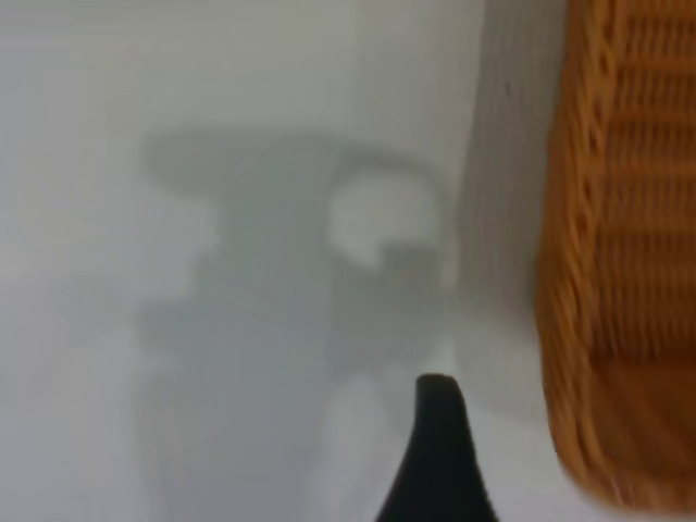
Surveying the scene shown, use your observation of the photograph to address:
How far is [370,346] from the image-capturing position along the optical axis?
0.33 meters

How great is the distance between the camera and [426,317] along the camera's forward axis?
0.33 metres

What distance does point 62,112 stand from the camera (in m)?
0.31

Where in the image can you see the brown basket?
[624, 250]

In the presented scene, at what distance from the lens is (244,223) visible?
1.047 ft

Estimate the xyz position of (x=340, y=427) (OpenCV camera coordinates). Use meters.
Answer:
(-0.007, 0.079, 0.330)

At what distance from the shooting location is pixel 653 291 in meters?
0.32

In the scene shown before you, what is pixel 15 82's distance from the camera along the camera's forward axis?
305 millimetres

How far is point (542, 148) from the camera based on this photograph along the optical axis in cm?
33.2

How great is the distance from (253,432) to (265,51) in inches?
7.20

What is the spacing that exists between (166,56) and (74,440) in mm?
186

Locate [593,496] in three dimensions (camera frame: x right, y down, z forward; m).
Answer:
(0.085, 0.081, 0.240)

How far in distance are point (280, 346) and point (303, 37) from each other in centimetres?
14.8

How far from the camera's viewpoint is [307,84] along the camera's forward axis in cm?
31.9

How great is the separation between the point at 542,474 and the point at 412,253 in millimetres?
131
